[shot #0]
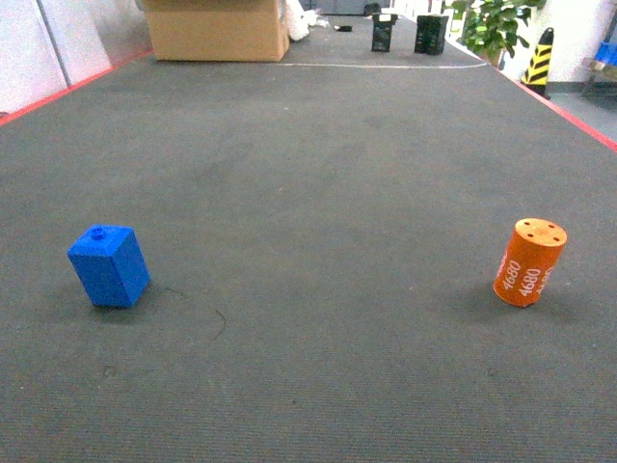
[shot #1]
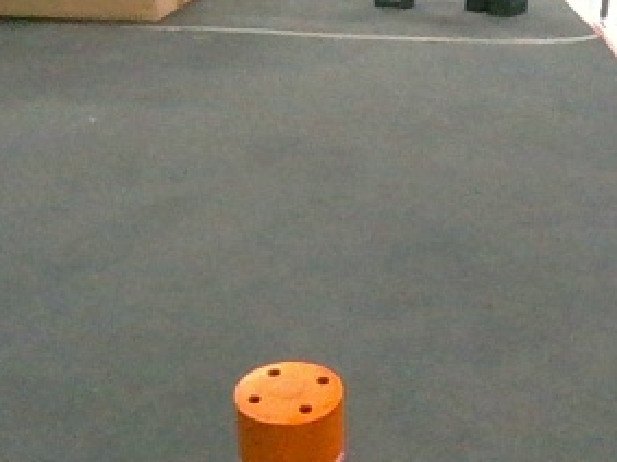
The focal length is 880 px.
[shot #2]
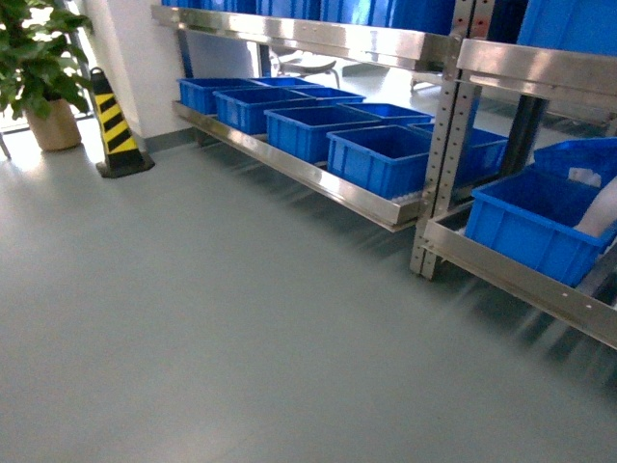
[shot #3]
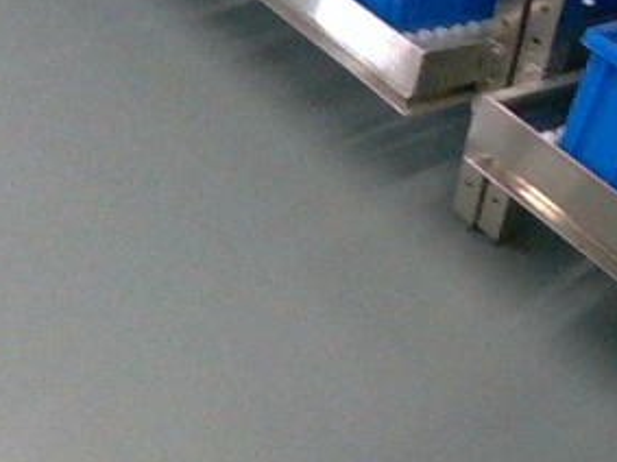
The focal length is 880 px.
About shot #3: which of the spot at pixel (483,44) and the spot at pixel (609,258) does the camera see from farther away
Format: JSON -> {"estimate": "spot at pixel (483,44)"}
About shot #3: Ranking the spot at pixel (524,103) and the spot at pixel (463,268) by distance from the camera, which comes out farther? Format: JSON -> {"estimate": "spot at pixel (463,268)"}
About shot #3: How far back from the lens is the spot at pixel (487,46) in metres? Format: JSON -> {"estimate_m": 1.311}
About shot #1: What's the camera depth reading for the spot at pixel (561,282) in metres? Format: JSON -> {"estimate_m": 0.626}
